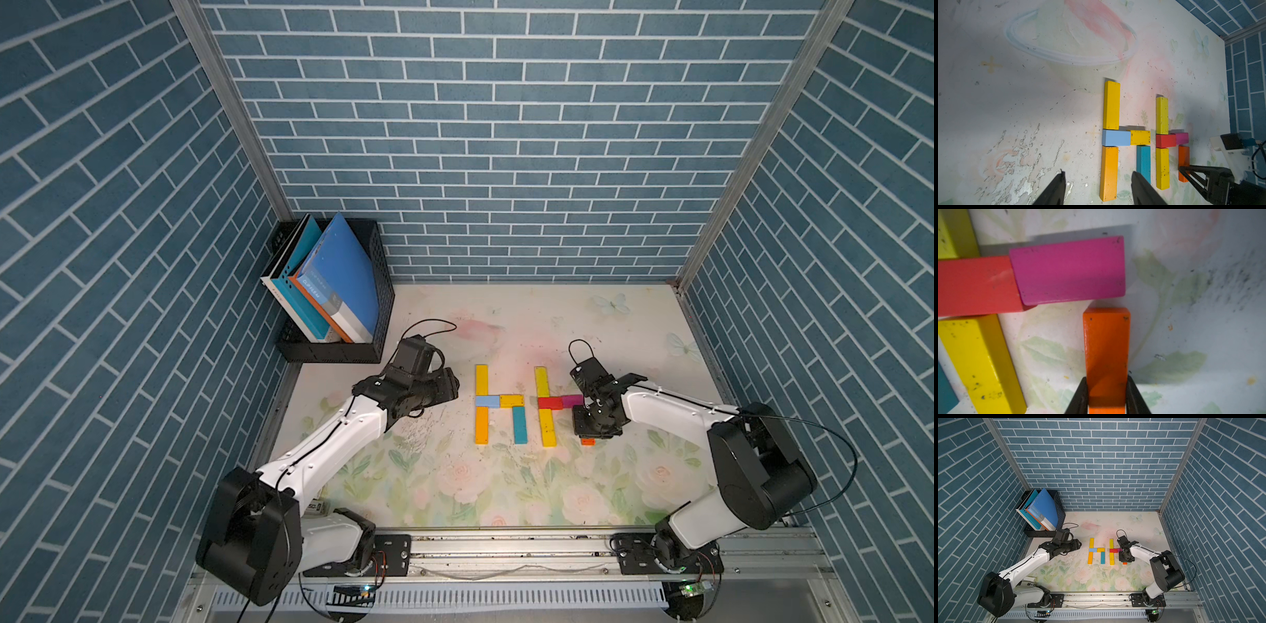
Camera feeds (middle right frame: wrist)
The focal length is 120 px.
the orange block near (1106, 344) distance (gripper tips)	4cm
